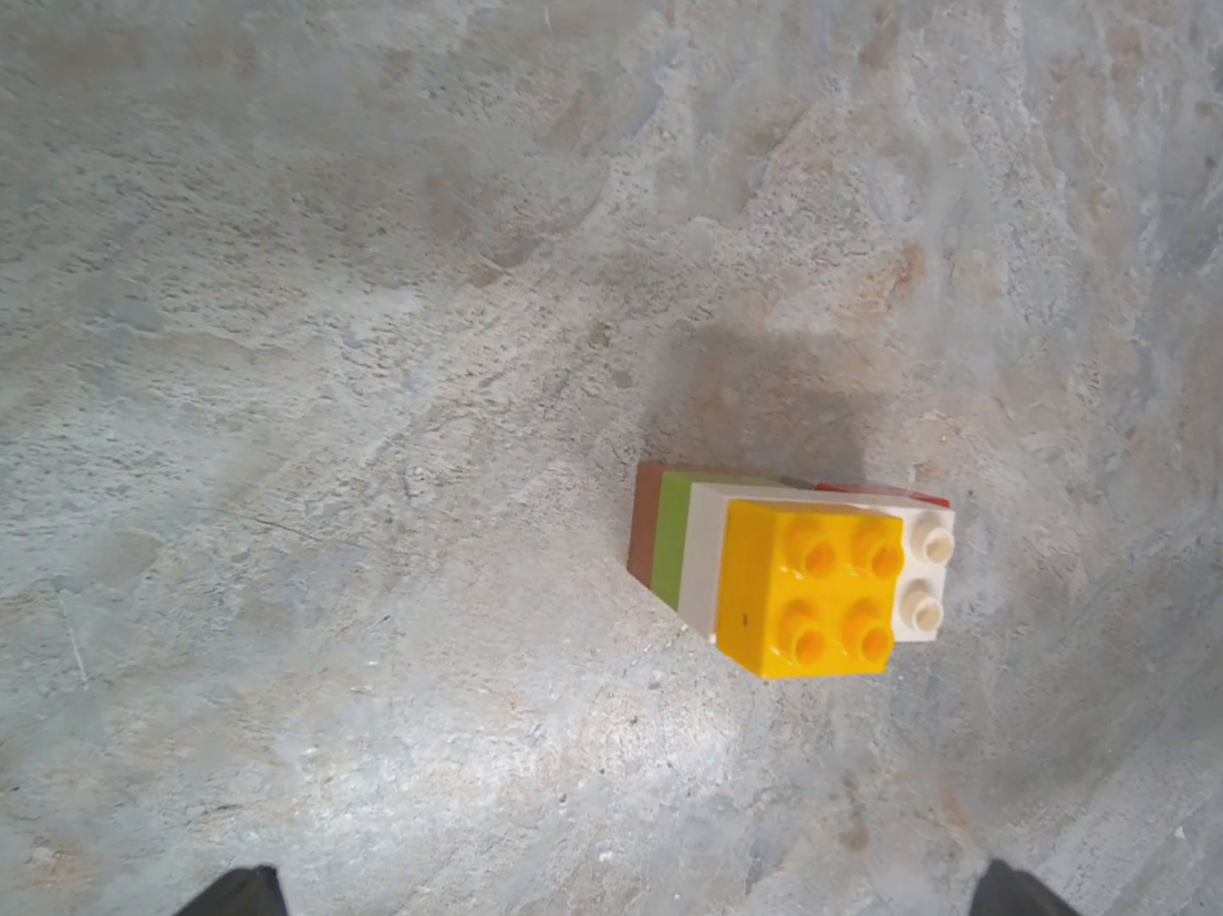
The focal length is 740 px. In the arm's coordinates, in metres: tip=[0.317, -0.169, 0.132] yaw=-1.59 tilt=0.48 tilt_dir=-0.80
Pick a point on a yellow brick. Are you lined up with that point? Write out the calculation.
Yellow brick: at (810, 565)
Spot straight below the gripper: (484, 618)
Gap right in the picture ≈ 0.051 m
Gap up in the picture ≈ 0.027 m
Picture right, in the arm's axes = (cos(yaw), sin(yaw)) = (cos(-1.59), sin(-1.59)) = (-0.019, -1.000)
Picture up, in the arm's axes = (-sin(yaw), cos(yaw)) = (1.000, -0.019)
Move = gap right · picture right + gap up · picture up = 0.051 · (-0.019, -1.000) + 0.027 · (1.000, -0.019) = (0.026, -0.052) m
Goal = tip + move = (0.317, -0.169) + (0.026, -0.052) = (0.343, -0.221) m
Length of the move = √(0.026² + (-0.052)²) = 0.058 m
Lined up (within 0.02 m)? 0.058 ≥ 0.02, so no
